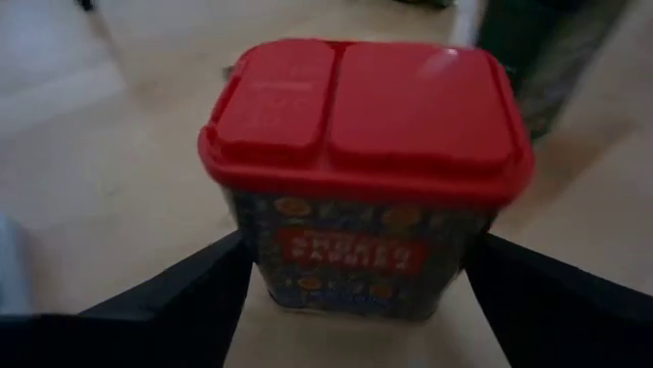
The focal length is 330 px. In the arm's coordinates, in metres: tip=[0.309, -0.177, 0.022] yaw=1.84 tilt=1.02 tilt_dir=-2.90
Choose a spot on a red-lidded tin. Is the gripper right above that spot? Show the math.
Red-lidded tin: pixel (356, 175)
Going straight down, the gripper lands at: (359, 244)
Error right in the image ≈ -0.007 m
Error up in the image ≈ -0.013 m (measured parallel to the ground, though from here the point appears above the landing spot)
Image right, in the arm's axes = (cos(yaw), sin(yaw)) = (cos(1.84), sin(1.84)) = (-0.266, 0.964)
Image up, in the arm's axes = (-sin(yaw), cos(yaw)) = (-0.964, -0.266)
Move = error right × image right + error up × image up = -0.007 × (-0.266, 0.964) + (-0.013) × (-0.964, -0.266) = (0.014, -0.003) m
Goal = tip + move = (0.309, -0.177) + (0.014, -0.003) = (0.323, -0.180) m
Length of the move = √(0.014² + (-0.003)²) = 0.014 m
Lined up (within 0.02 m)? 0.014 < 0.02, so yes
